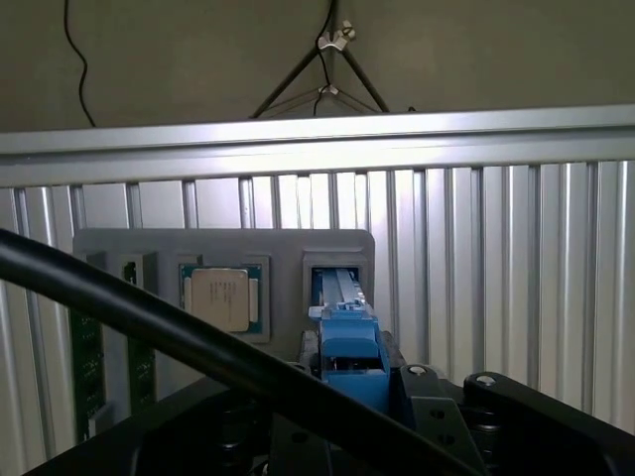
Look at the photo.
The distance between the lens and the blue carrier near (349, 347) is 11.6 cm.
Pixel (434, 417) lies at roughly 8.7 cm from the camera.
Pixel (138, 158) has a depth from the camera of 26.8 cm.
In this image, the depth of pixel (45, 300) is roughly 27.8 cm.
